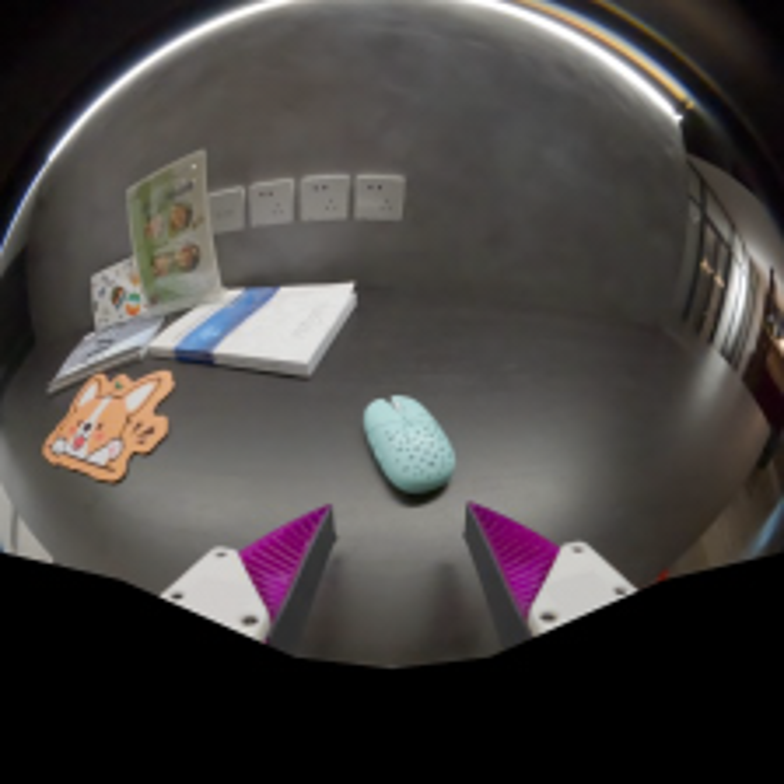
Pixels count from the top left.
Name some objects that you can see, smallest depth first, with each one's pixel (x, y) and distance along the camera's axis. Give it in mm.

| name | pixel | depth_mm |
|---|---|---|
| light blue computer mouse | [407, 442] | 239 |
| green picture card | [169, 211] | 365 |
| white and blue book | [274, 330] | 392 |
| white wall socket | [229, 204] | 445 |
| white wall socket | [271, 204] | 463 |
| white wall socket | [323, 197] | 470 |
| white wall socket | [379, 197] | 480 |

